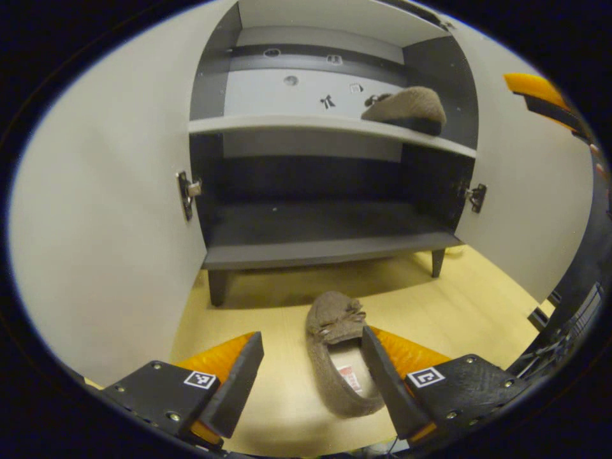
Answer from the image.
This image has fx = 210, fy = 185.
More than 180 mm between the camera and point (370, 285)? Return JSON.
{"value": true}

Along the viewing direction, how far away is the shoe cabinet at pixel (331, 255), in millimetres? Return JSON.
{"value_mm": 271}

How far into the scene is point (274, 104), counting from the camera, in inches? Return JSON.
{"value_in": 16.7}

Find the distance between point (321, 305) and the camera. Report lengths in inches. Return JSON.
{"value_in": 12.4}

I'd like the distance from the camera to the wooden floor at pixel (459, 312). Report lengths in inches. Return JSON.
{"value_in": 12.3}

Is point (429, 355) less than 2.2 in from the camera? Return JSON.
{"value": false}

